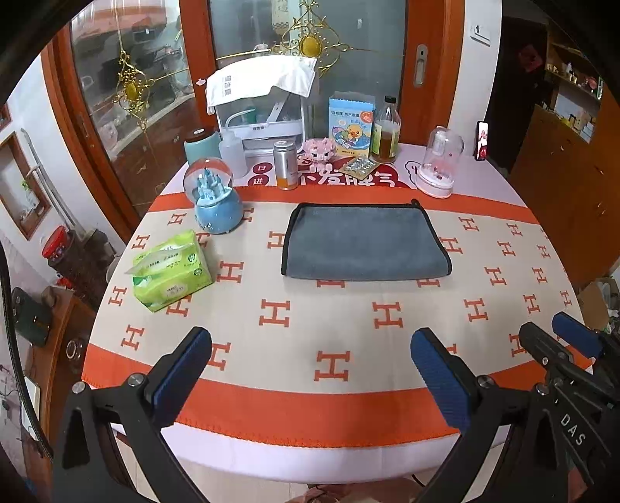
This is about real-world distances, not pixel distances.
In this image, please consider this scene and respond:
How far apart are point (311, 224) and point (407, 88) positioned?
60.4cm

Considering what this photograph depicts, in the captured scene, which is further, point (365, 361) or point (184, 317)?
point (184, 317)

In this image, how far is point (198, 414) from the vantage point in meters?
0.258

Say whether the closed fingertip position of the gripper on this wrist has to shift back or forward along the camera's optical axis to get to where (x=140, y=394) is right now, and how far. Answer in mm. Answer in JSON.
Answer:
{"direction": "back", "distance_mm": 72}

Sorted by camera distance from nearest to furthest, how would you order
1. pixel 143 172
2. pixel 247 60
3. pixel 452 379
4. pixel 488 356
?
pixel 452 379 → pixel 488 356 → pixel 247 60 → pixel 143 172

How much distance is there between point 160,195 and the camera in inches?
22.82

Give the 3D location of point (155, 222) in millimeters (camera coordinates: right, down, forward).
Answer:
(-384, -100, 506)

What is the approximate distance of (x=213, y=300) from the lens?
374 millimetres

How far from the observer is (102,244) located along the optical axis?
1123 millimetres

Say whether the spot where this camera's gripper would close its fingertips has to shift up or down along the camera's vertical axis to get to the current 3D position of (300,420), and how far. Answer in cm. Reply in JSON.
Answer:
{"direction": "down", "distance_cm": 17.0}

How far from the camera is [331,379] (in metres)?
0.294

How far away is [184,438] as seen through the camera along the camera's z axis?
23.3 cm

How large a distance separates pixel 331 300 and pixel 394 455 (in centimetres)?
25.7

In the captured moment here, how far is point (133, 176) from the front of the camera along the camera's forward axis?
3.409 ft

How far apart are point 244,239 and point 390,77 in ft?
2.491

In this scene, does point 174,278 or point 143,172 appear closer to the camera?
point 174,278

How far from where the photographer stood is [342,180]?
568 mm

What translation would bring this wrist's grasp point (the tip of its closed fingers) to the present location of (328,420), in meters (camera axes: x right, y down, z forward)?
(0.027, 0.170, 0.129)

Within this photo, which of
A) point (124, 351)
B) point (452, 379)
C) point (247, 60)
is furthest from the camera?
point (247, 60)

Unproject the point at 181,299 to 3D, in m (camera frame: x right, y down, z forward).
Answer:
(-0.223, 0.065, 0.374)

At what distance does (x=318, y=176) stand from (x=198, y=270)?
15.15 inches

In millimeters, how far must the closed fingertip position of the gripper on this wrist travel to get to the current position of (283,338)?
219

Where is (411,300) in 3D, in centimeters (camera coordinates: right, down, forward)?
(16.9, 6.2, 36.2)

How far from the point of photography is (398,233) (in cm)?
43.4

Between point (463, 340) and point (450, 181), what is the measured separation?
1.290ft

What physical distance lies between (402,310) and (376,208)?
9.02 inches

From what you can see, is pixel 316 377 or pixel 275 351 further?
pixel 275 351
